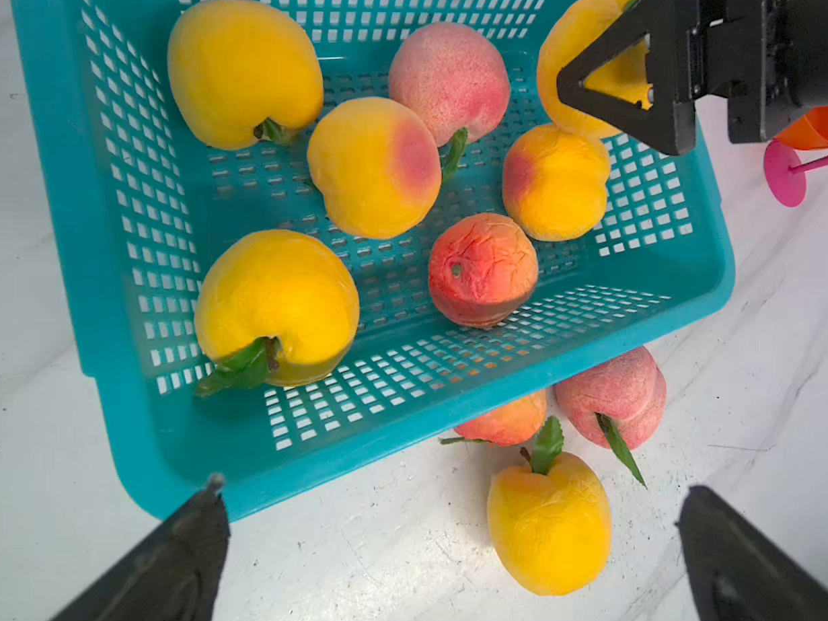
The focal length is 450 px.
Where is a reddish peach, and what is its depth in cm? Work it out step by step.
Position in the image: (482, 256)
Edges: (436, 306), (525, 234)
Span in pixels = √((525 - 436)² + (306 - 234)²) = 114 px
Actual span ≈ 6.9 cm
Distance = focal length × actual span / span in pixels = 450 × 6.9 / 114 = 27.2 cm
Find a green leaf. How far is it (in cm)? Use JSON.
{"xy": [621, 449], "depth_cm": 29.4}
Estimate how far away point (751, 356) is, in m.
0.450
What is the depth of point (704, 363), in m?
0.423
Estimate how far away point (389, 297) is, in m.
0.309
